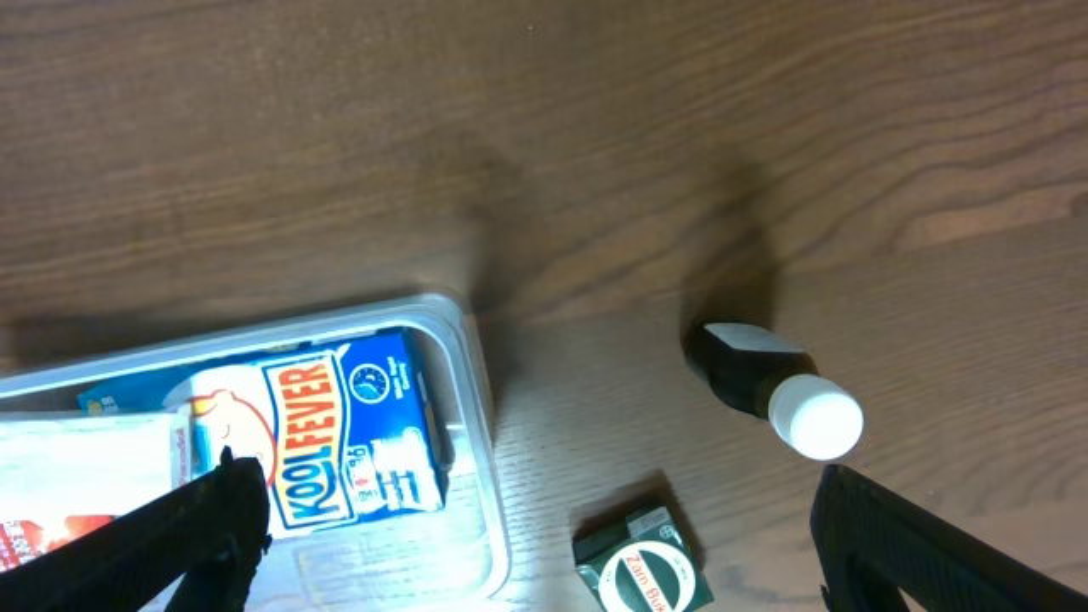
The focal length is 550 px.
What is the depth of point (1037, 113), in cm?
30.0
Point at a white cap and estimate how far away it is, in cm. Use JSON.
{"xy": [813, 413], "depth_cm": 21.1}
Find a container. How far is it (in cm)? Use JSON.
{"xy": [420, 560], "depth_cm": 34.3}
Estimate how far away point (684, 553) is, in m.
0.318
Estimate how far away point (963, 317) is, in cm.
32.1
